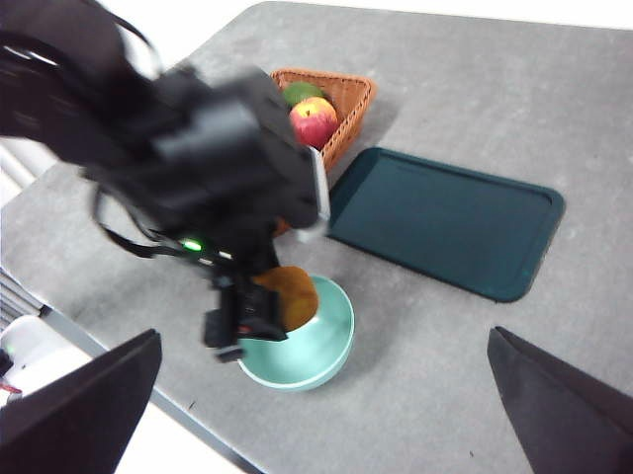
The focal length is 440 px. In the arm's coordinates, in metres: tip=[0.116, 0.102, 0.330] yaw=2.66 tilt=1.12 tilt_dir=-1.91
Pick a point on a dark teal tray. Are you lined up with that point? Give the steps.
Dark teal tray: at (471, 229)
Spot straight below the gripper: below the picture
Gap right in the picture ≈ 0.092 m
Gap up in the picture ≈ 0.287 m
Picture right, in the arm's axes = (cos(yaw), sin(yaw)) = (cos(2.66), sin(2.66)) = (-0.886, 0.463)
Picture up, in the arm's axes = (-sin(yaw), cos(yaw)) = (-0.463, -0.886)
Move = gap right × picture right + gap up × picture up = 0.092 × (-0.886, 0.463) + 0.287 × (-0.463, -0.886) = (-0.214, -0.212) m
New position = tip + move = (0.116, 0.102) + (-0.214, -0.212) = (-0.098, -0.110) m
Length of the move = √((-0.214)² + (-0.212)²) = 0.301 m
Lined up (within 0.02 m)? 0.301 ≥ 0.02, so no
